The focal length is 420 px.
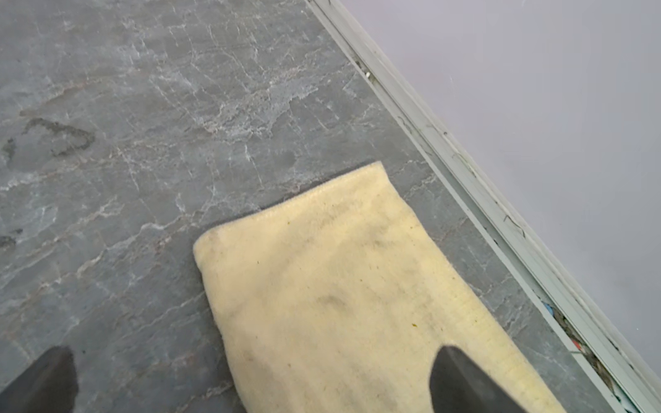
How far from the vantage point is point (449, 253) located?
0.272 meters

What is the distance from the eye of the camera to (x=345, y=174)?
11.01 inches

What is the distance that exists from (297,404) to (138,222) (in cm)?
11.4

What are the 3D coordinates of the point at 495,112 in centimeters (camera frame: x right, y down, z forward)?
(12.9, -7.3, 35.7)

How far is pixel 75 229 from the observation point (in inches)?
7.99

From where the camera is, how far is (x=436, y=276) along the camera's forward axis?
10.03 inches

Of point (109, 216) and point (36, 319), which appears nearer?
point (36, 319)

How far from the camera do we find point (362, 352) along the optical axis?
216 mm

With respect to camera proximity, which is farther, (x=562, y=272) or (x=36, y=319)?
(x=562, y=272)

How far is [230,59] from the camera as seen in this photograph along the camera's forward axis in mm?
303

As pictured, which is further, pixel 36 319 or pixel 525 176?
pixel 525 176

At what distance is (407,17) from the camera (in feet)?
1.291

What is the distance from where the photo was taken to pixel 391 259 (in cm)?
25.1

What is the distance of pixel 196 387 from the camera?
191 millimetres

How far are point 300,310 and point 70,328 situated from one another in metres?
0.108

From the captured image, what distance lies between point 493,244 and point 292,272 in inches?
5.67

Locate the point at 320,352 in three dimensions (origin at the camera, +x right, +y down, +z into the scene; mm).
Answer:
(-7, 61, 208)

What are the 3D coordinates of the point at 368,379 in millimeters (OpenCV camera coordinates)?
(15, 71, 208)

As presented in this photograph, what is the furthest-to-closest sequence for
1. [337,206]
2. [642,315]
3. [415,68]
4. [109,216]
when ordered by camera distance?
1. [415,68]
2. [642,315]
3. [337,206]
4. [109,216]

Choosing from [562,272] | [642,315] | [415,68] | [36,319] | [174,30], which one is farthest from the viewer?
[415,68]

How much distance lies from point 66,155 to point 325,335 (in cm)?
17.2

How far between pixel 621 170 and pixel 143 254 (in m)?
0.297

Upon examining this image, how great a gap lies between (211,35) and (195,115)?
3.32 inches
